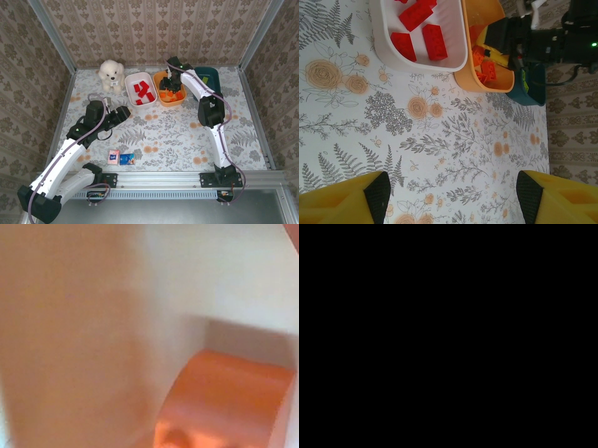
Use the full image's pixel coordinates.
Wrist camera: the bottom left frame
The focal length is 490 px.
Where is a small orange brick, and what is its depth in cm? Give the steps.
Location: (224, 423)
Edges: (164, 404), (269, 437)
Apparent span = sqrt((269 - 164)^2 + (437 - 404)^2) = 110 px
Physical span: about 3.1 cm
Distance = focal length * physical span / apparent span = 490 * 3.1 / 110 = 13.8 cm
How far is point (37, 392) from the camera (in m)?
0.116
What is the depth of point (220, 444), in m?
0.130
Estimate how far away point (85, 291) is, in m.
0.136
